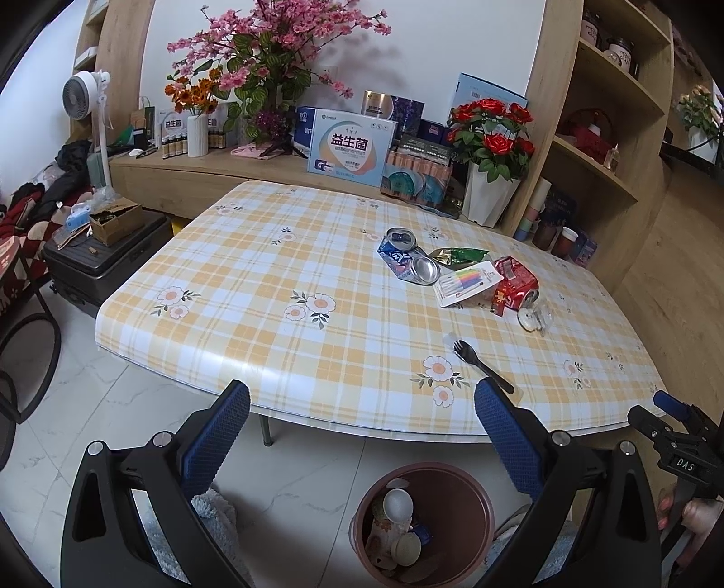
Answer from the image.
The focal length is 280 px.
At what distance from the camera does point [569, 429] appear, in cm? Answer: That's 28.5 cm.
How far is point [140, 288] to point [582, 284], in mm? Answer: About 1043 mm, straight-line.
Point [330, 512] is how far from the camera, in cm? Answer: About 53.4 cm.
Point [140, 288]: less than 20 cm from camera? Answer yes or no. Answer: No
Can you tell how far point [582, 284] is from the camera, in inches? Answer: It's 25.3 in away.
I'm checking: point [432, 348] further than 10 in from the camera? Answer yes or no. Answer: Yes
